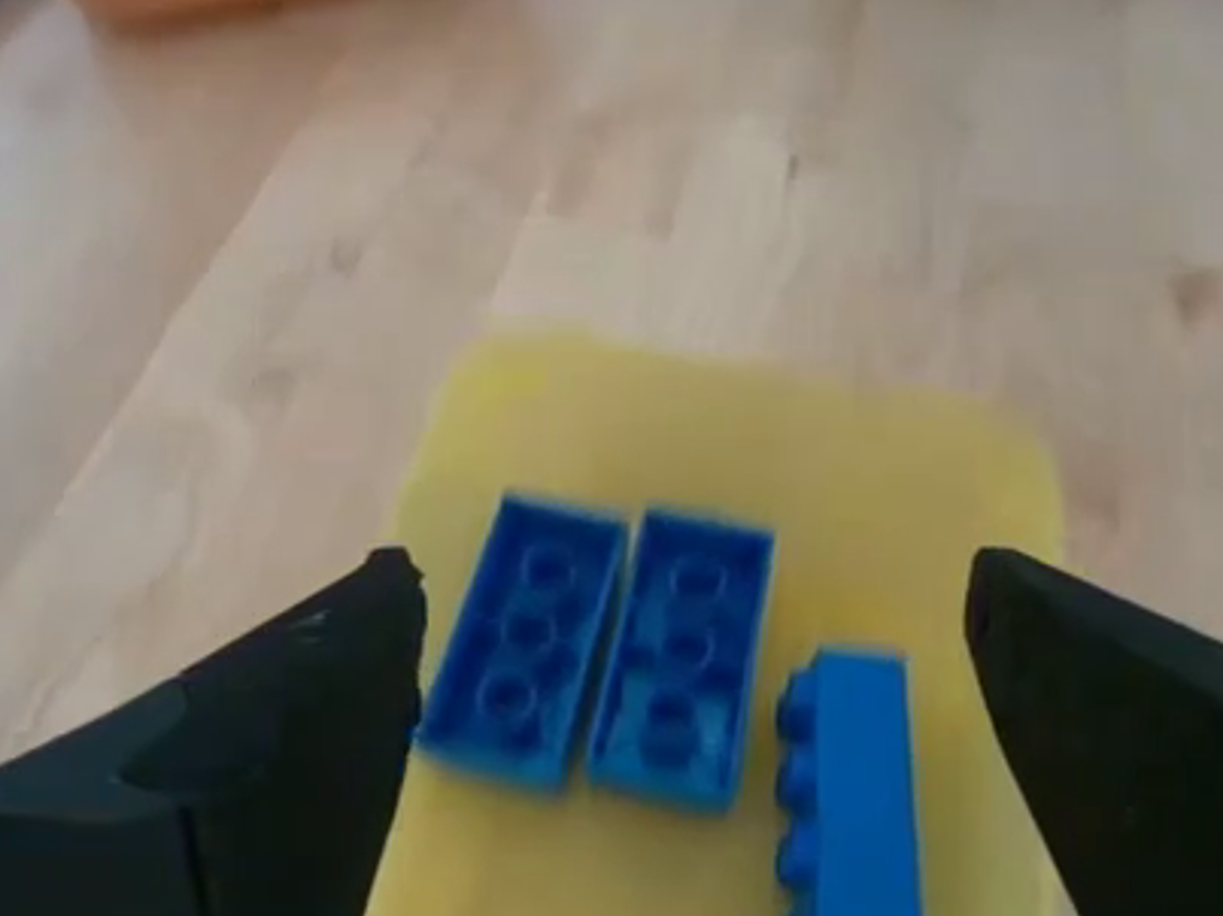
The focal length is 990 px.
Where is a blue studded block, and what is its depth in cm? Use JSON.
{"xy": [508, 699], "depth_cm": 21.4}
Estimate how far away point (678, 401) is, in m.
0.282
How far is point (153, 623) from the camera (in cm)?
24.9
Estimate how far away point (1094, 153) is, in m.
0.334
